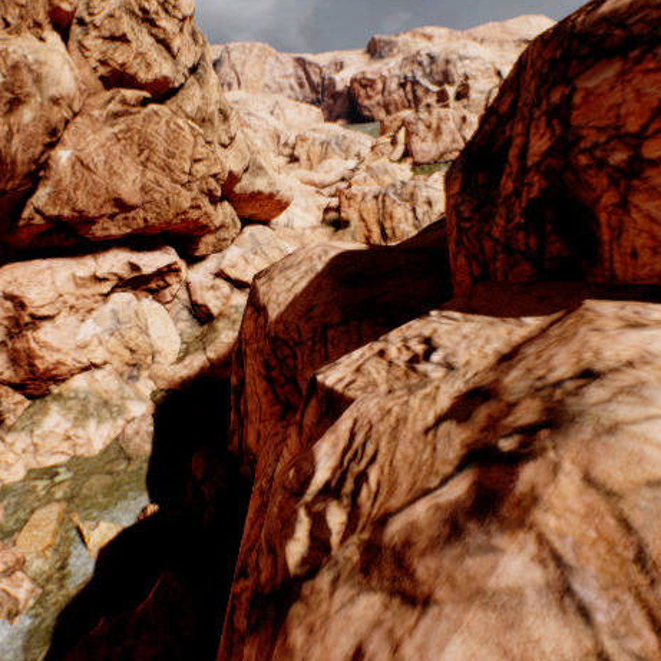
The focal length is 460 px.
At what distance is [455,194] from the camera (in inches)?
563

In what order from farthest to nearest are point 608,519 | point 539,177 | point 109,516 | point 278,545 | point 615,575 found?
point 109,516 > point 539,177 > point 278,545 > point 608,519 > point 615,575

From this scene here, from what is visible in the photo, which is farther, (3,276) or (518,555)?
(3,276)

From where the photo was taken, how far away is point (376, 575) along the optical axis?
5.10 m

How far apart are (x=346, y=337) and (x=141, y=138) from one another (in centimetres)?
2411

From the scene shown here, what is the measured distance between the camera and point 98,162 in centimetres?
2822

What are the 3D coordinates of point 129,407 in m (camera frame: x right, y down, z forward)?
(-14.30, 5.41, 31.75)

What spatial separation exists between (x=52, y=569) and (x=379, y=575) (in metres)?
23.5

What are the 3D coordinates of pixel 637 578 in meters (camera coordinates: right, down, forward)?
(2.33, 1.88, 3.98)

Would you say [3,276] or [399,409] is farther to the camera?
[3,276]

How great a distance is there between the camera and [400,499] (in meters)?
5.85

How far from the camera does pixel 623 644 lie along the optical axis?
147 inches

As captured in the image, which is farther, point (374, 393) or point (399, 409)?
point (374, 393)

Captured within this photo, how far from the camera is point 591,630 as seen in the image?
386cm

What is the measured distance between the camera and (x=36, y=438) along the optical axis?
92.8 ft

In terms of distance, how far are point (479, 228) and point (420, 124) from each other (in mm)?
51470

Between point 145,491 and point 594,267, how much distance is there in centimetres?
2496

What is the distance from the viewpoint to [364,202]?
47803mm

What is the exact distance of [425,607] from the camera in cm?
451

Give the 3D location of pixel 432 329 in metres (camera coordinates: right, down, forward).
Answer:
(2.03, -0.07, 9.68)

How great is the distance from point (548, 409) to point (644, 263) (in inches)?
177

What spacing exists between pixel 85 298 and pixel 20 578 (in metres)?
17.2

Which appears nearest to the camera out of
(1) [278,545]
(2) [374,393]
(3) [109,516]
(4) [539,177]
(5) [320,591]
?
(5) [320,591]
